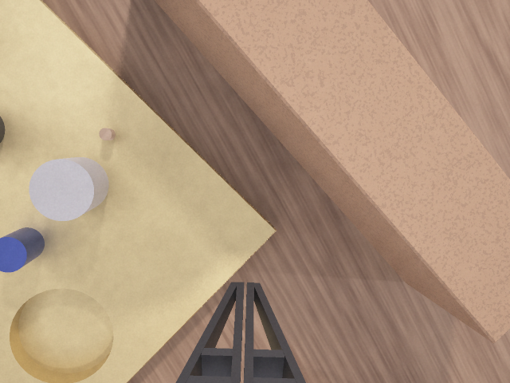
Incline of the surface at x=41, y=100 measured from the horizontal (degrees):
0
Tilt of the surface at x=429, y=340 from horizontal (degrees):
0
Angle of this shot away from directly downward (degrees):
9
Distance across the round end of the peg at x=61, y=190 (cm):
2
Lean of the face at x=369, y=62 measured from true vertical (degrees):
90
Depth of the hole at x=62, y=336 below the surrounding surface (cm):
1
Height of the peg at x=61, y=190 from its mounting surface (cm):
3
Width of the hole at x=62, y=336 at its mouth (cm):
4
